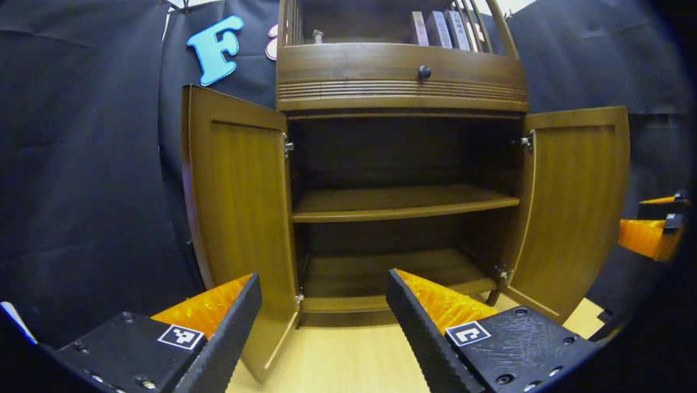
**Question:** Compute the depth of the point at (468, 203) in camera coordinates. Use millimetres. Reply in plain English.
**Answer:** The camera's distance to the point at (468, 203) comes out to 527 mm.

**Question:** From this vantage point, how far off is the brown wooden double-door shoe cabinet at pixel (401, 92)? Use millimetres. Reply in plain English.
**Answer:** From the viewpoint of this photo, the brown wooden double-door shoe cabinet at pixel (401, 92) is 426 mm away.

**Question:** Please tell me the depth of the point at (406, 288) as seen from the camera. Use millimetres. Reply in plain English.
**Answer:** The photo places the point at (406, 288) at a depth of 130 mm.

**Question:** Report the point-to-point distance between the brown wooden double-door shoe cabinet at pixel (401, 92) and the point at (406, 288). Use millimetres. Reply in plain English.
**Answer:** In the real scene, the brown wooden double-door shoe cabinet at pixel (401, 92) and the point at (406, 288) are separated by 410 mm, point to point.

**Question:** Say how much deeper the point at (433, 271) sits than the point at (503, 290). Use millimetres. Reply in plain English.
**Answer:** The depth of the point at (433, 271) exceeds that of the point at (503, 290) by 174 mm.

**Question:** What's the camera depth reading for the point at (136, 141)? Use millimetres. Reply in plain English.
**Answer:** The range from the camera to the point at (136, 141) is 626 mm.

